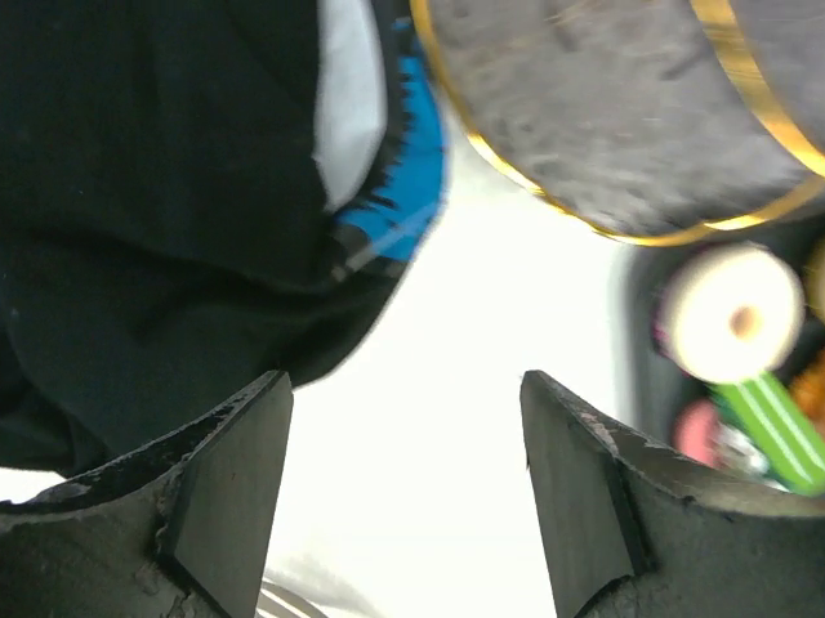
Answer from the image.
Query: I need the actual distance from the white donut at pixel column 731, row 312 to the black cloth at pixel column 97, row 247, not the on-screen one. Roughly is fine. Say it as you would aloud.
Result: eleven inches
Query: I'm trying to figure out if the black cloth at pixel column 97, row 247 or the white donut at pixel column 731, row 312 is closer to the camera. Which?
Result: the black cloth
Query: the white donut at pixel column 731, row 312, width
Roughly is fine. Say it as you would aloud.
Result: three inches
